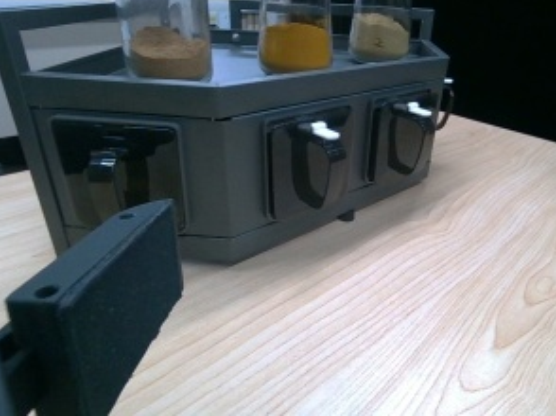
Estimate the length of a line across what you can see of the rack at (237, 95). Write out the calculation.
True span ~ 40.5 cm
Edges: (22, 133), (434, 138)
Span in pixels = sqrt((434 - 22)**2 + (138 - 133)**2) = 412 px
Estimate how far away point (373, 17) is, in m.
0.454
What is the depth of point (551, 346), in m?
0.294
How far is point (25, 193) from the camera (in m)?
0.476
